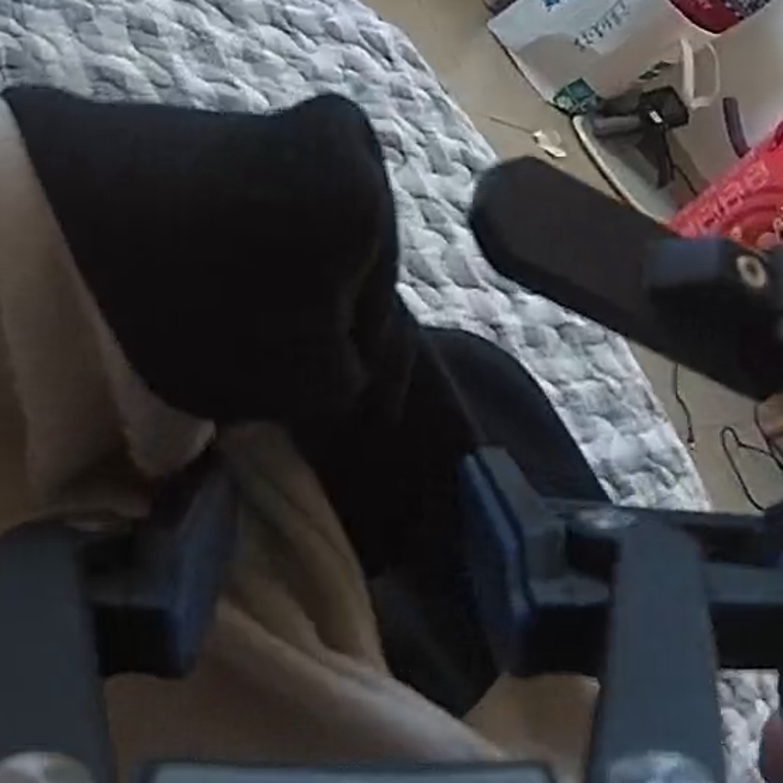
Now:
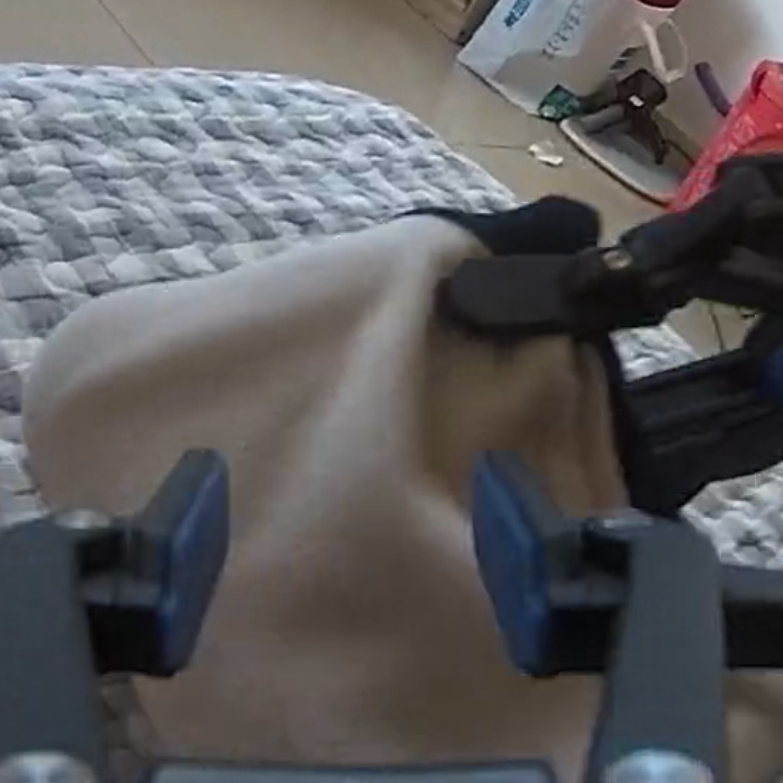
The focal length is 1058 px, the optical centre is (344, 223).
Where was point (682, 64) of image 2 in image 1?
[711, 92]
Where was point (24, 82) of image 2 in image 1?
out of view
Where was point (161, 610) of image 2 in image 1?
on the gripper
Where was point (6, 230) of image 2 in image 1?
out of view
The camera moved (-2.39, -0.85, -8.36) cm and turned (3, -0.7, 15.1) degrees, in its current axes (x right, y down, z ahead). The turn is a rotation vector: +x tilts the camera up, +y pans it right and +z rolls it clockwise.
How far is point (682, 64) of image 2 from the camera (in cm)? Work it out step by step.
Match in image 1: (711, 92)
Lens distortion: too large to triangulate
Estimated depth: about 204.5 cm
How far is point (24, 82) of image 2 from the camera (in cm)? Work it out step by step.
Match in image 1: out of view, so can't triangulate
Estimated depth: about 47.6 cm
